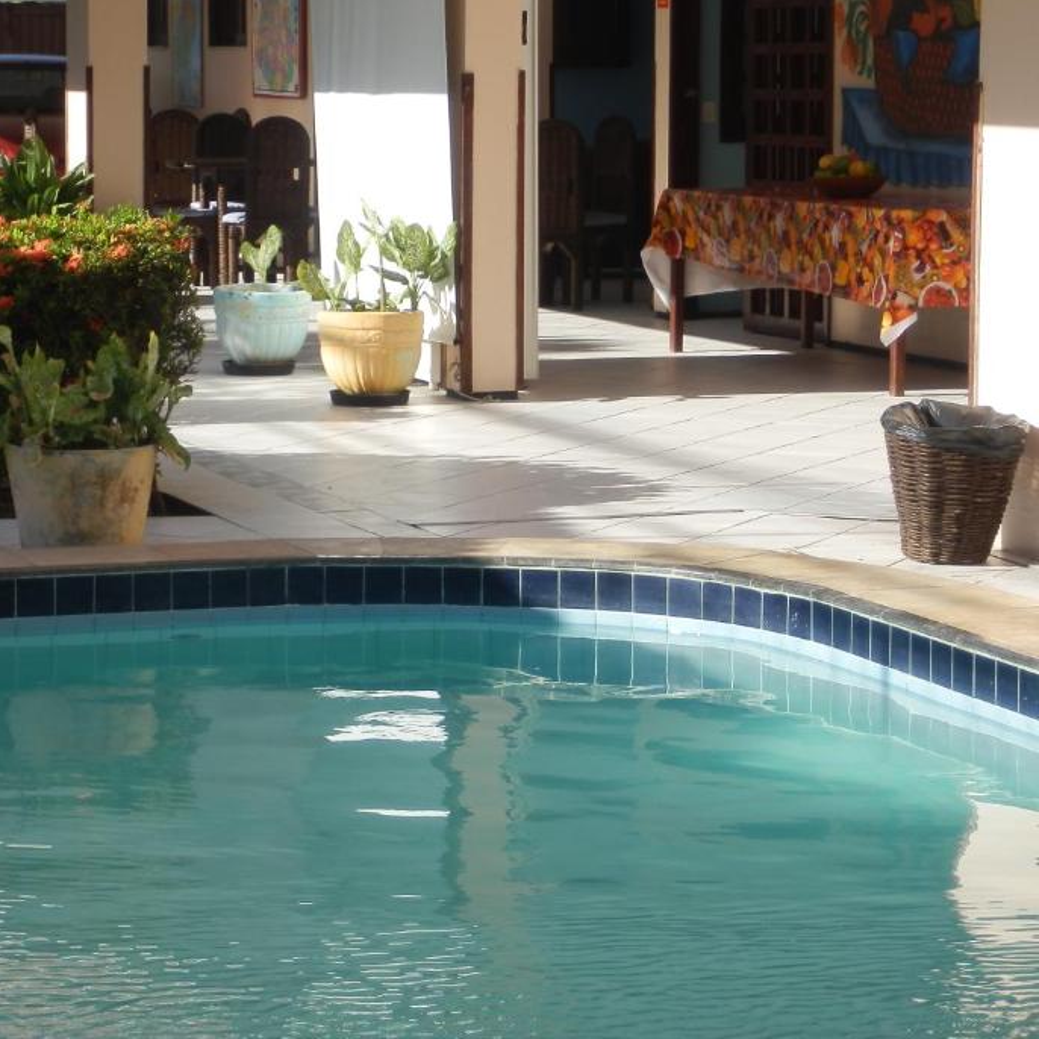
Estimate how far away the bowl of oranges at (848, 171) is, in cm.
1232.8
